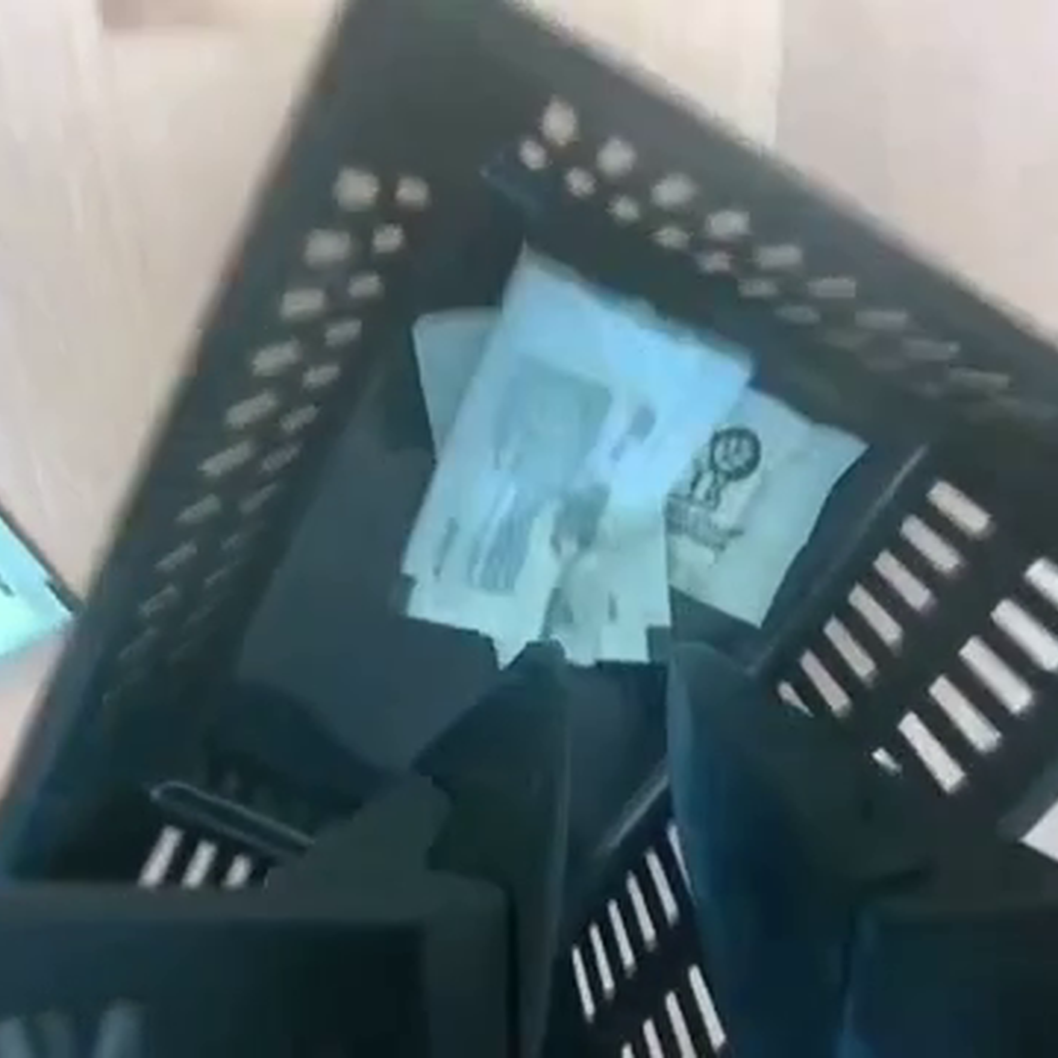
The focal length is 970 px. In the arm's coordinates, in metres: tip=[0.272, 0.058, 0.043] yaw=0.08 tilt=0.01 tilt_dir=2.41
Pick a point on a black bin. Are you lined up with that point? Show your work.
Black bin: pixel (1056, 601)
Spot straight below the gripper: (592, 548)
Gap right in the picture ≈ 0.059 m
Gap up in the picture ≈ 0.004 m
Picture right, in the arm's axes = (cos(yaw), sin(yaw)) = (cos(0.08), sin(0.08)) = (0.997, 0.080)
Picture up, in the arm's axes = (-sin(yaw), cos(yaw)) = (-0.080, 0.997)
Move = gap right × picture right + gap up × picture up = 0.059 × (0.997, 0.080) + 0.004 × (-0.080, 0.997) = (0.059, 0.009) m
Goal = tip + move = (0.272, 0.058) + (0.059, 0.009) = (0.331, 0.067) m
Distance to move = √(0.059² + 0.009²) = 0.060 m
Lined up (within 0.02 m)? 0.060 ≥ 0.02, so no
